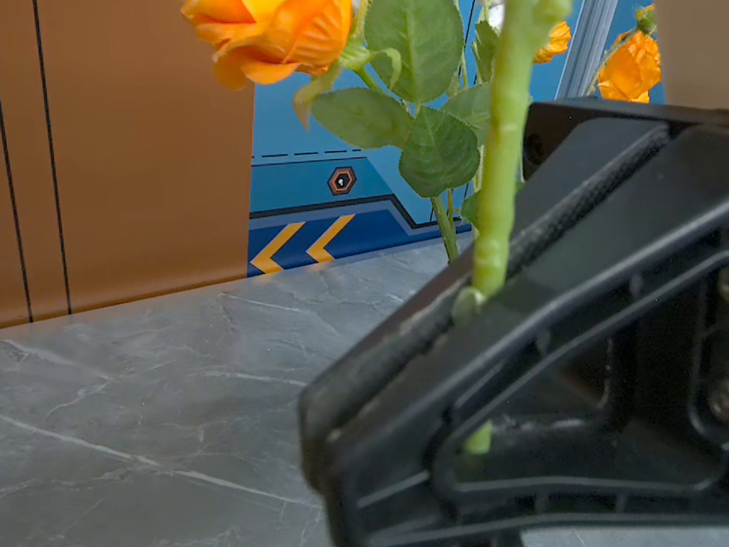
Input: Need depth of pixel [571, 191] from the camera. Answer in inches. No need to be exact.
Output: Approximately 3 in.
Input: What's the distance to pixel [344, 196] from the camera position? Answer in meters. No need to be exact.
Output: Approximately 0.82 m.
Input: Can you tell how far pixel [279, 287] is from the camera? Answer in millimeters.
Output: Approximately 765 mm.
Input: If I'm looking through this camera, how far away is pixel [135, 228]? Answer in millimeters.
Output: Approximately 694 mm.
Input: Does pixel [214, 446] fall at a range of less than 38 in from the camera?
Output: Yes.
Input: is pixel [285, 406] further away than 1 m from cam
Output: No.
